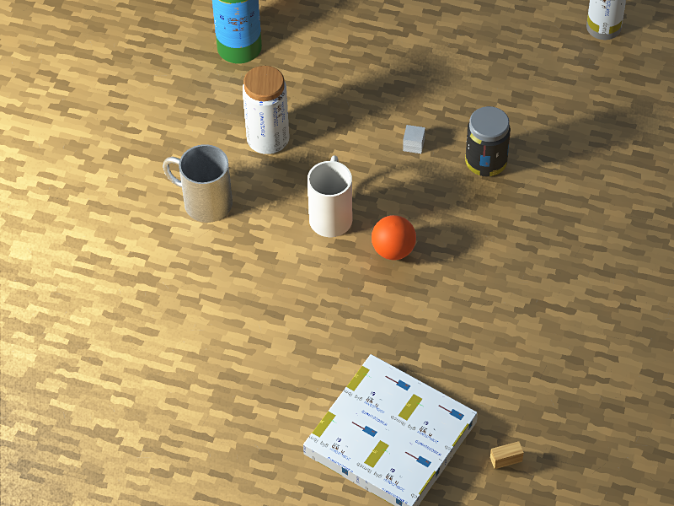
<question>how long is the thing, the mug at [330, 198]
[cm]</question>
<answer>12 cm</answer>
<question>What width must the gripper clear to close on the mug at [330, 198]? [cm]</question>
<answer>7 cm</answer>
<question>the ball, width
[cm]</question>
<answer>7 cm</answer>
